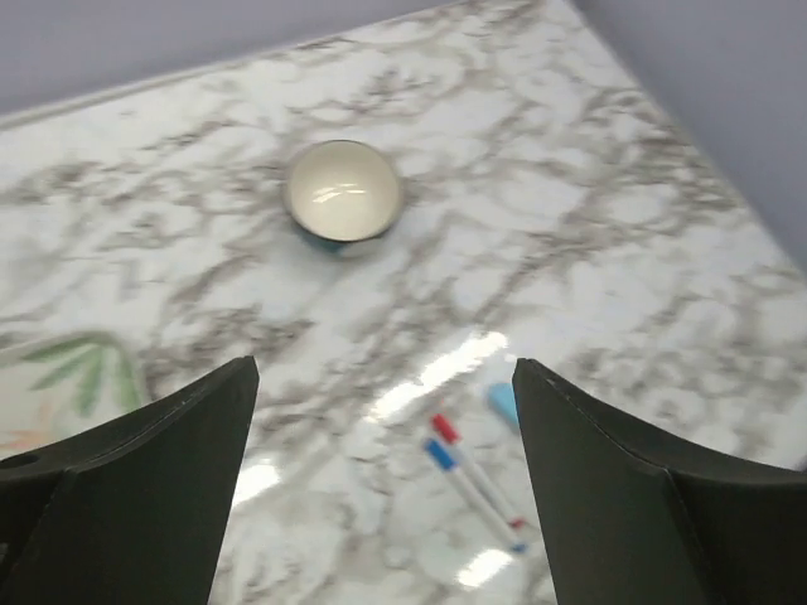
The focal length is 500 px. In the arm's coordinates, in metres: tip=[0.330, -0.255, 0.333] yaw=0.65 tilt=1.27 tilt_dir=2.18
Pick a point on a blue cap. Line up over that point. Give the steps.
Blue cap: pixel (433, 446)
Going straight down, the gripper lands at: (345, 465)
Error right in the image ≈ 0.079 m
Error up in the image ≈ 0.018 m
Image right, in the arm's axes = (cos(yaw), sin(yaw)) = (cos(0.65), sin(0.65)) = (0.796, 0.605)
Image up, in the arm's axes = (-sin(yaw), cos(yaw)) = (-0.605, 0.796)
Move = error right × image right + error up × image up = 0.079 × (0.796, 0.605) + 0.018 × (-0.605, 0.796) = (0.052, 0.062) m
Target = tip + move = (0.330, -0.255) + (0.052, 0.062) = (0.382, -0.193) m
Length of the move = √(0.052² + 0.062²) = 0.081 m
Already lined up (within 0.02 m)? 0.081 ≥ 0.02, so no
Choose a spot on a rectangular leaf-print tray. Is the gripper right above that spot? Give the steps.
Rectangular leaf-print tray: pixel (66, 385)
Going straight down, the gripper lands at: (345, 465)
Error right in the image ≈ -0.240 m
Error up in the image ≈ 0.061 m
Image right, in the arm's axes = (cos(yaw), sin(yaw)) = (cos(0.65), sin(0.65)) = (0.796, 0.605)
Image up, in the arm's axes = (-sin(yaw), cos(yaw)) = (-0.605, 0.796)
Move = error right × image right + error up × image up = -0.240 × (0.796, 0.605) + 0.061 × (-0.605, 0.796) = (-0.228, -0.097) m
Target = tip + move = (0.330, -0.255) + (-0.228, -0.097) = (0.102, -0.352) m
Length of the move = √((-0.228)² + (-0.097)²) = 0.248 m
Lined up (within 0.02 m)? 0.248 ≥ 0.02, so no
